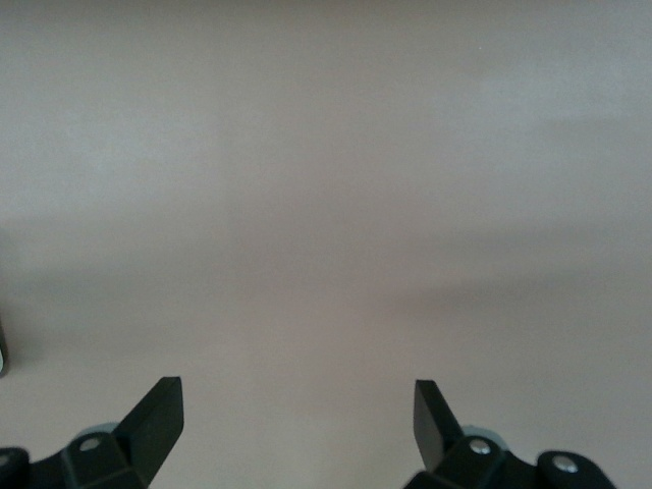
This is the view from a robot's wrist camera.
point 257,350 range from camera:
58.1 centimeters
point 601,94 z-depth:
52.6 centimeters
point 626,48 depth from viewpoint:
51.6 centimeters
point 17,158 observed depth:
52.3 centimeters
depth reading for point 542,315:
58.1 centimeters
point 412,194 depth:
54.4 centimeters
